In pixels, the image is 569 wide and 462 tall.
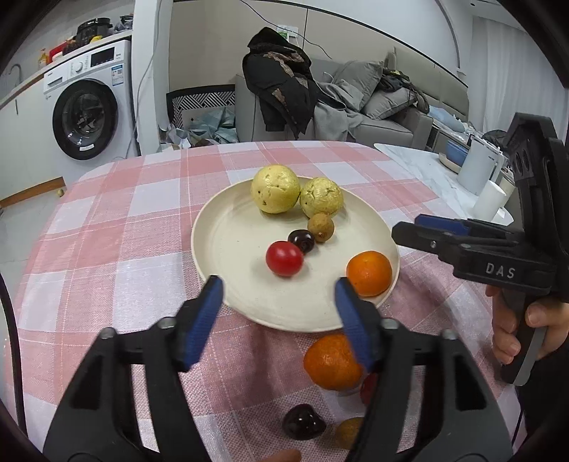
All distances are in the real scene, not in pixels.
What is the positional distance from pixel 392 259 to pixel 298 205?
0.128 meters

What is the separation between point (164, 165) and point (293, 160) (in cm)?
22.7

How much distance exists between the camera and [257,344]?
0.141m

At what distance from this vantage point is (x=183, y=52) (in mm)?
1162

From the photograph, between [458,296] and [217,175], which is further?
[217,175]

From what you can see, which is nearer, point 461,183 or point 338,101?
point 461,183

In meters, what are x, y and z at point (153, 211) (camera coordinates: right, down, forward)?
(-0.155, -0.014, 0.238)

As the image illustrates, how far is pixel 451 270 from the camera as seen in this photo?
8.13 inches

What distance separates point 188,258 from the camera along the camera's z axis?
19.4cm

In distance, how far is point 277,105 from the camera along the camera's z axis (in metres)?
0.854

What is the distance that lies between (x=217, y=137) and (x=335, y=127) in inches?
32.45

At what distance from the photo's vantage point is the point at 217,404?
10.1 centimetres

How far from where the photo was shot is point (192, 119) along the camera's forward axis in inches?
59.65

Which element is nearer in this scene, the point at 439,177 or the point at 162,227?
the point at 162,227

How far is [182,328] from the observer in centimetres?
6.9

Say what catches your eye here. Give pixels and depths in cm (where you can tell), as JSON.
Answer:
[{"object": "tomato", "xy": [283, 258], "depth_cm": 17.0}, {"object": "brown longan", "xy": [321, 228], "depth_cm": 20.4}, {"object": "checked bench", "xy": [107, 249], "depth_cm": 18.3}, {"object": "dark cherry", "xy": [301, 241], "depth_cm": 19.4}, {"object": "dark fruit", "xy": [303, 422]}, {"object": "orange", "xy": [369, 273], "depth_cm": 15.8}]

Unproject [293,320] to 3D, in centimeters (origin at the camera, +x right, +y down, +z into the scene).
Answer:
(1.1, 7.4, 15.4)

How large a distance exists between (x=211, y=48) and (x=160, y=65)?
51.1 cm
